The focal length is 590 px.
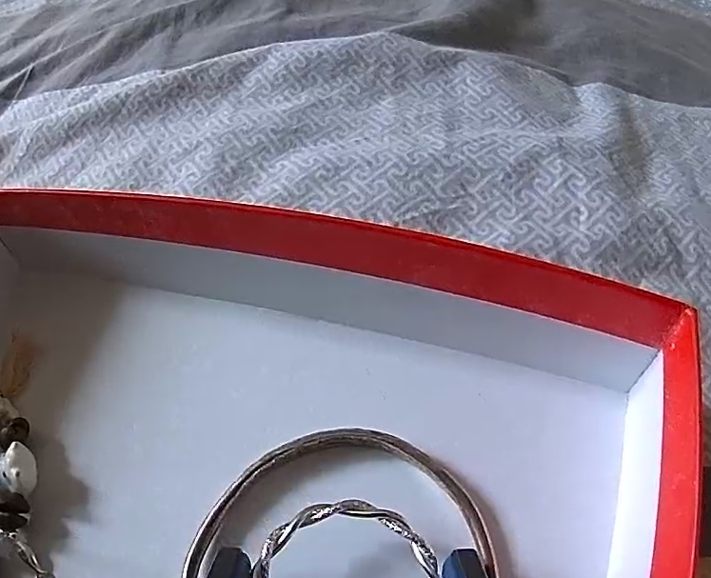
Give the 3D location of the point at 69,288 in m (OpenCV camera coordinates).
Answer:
(-0.088, -0.004, 0.168)

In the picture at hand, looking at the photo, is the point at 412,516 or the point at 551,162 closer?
the point at 412,516

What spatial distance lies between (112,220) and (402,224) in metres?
0.083

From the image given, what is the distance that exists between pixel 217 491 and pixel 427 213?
10.2 centimetres

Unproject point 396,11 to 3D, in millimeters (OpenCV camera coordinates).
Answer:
(22, -150, 290)

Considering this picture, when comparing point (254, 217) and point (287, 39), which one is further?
point (287, 39)

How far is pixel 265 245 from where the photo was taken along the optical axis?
0.142 meters

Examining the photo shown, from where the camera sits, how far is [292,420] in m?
0.140

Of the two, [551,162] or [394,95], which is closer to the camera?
[551,162]

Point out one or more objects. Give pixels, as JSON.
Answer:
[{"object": "larger plain silver bangle", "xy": [217, 514]}]

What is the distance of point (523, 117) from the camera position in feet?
0.704

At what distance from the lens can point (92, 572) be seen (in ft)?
0.386

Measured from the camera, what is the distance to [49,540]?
0.122 meters

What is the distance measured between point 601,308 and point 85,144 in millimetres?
204

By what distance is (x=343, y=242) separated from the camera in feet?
0.442

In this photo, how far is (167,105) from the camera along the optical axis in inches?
9.01

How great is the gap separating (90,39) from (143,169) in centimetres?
15.7

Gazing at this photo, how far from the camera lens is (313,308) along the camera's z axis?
0.153m
